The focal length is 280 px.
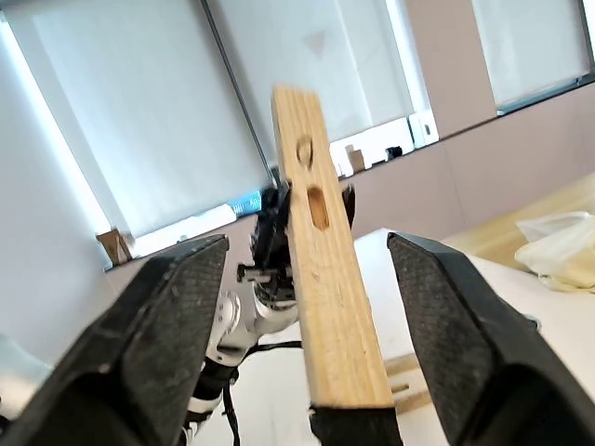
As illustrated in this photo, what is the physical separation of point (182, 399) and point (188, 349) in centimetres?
1.2

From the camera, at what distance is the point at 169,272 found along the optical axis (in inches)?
2.70

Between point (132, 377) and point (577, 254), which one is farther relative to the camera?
point (577, 254)

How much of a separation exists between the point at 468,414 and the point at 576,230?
62.4 centimetres

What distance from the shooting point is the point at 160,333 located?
0.213ft

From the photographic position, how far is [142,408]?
0.060 meters

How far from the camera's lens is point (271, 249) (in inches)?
9.54

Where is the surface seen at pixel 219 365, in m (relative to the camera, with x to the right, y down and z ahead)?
(-0.095, 0.151, 0.319)

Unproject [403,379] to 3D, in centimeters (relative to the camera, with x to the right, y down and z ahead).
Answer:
(14.6, 21.5, 41.1)

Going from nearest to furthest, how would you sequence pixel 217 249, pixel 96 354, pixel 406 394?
pixel 96 354 → pixel 217 249 → pixel 406 394

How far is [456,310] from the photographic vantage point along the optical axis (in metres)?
0.062

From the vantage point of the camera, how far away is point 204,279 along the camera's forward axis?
3.28 inches

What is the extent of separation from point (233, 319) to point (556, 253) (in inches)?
21.69

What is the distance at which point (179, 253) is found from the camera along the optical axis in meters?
0.076

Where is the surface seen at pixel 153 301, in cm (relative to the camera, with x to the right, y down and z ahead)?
(-3.3, 1.6, 6.3)

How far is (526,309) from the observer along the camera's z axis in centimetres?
46.5

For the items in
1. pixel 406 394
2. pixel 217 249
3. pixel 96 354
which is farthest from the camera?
pixel 406 394

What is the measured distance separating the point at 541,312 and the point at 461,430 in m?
0.519

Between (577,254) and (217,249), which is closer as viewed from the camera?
(217,249)

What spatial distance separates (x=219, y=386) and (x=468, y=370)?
33.3 centimetres

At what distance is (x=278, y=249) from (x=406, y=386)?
1.008ft

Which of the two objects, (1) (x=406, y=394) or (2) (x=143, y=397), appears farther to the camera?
(1) (x=406, y=394)

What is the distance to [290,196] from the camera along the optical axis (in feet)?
0.659
